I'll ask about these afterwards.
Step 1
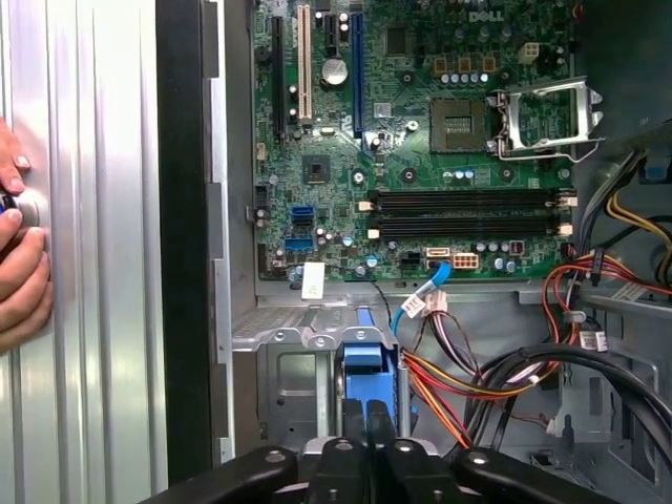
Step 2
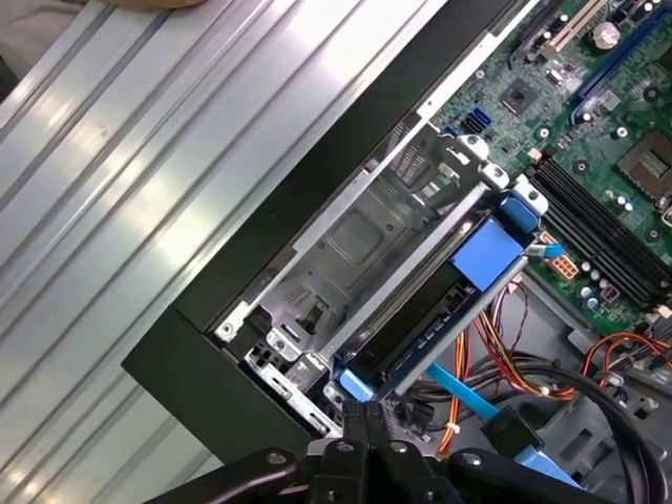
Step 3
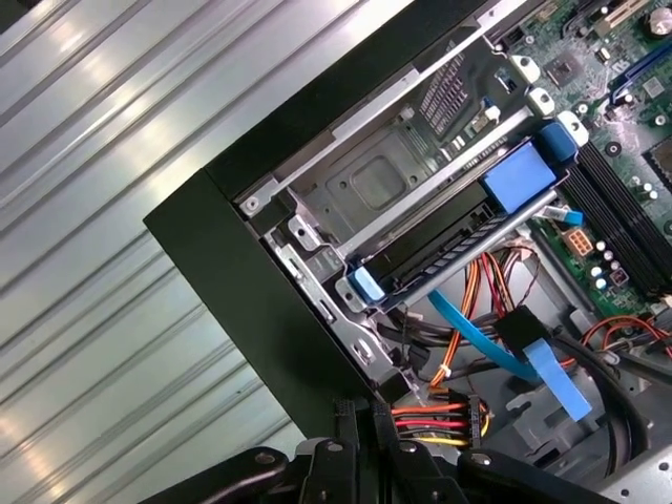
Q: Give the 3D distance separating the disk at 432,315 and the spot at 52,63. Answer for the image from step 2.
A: Around 379 mm
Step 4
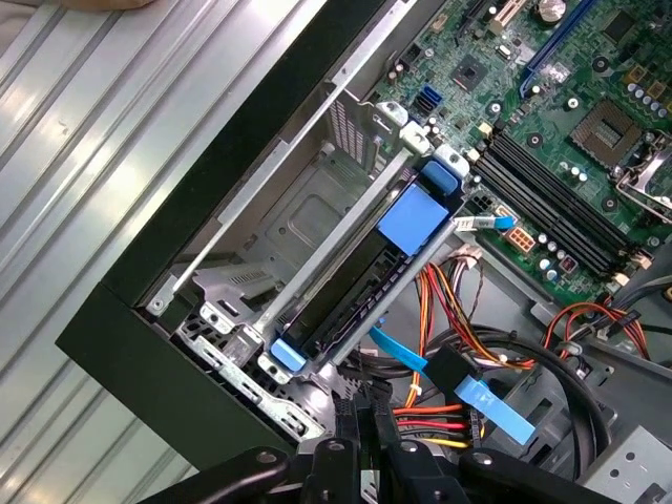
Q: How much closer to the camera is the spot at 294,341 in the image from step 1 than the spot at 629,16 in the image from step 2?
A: 123 mm
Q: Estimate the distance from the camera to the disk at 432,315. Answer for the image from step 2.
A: Around 188 mm
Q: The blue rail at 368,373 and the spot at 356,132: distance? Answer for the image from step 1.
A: Around 200 mm
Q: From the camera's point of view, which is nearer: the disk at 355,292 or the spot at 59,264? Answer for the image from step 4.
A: The disk at 355,292
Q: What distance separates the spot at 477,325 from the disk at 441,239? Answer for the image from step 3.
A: Around 119 mm
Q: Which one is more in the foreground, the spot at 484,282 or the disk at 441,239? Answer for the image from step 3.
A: The disk at 441,239
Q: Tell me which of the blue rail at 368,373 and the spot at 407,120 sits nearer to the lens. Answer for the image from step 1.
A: The blue rail at 368,373
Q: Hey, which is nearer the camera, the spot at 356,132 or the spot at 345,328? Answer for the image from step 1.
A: The spot at 345,328
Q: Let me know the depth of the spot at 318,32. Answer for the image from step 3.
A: Around 343 mm
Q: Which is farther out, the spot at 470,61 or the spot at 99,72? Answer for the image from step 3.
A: The spot at 99,72
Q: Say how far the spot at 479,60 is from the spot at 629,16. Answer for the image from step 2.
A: Around 230 mm
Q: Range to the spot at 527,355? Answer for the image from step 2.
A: Around 288 mm
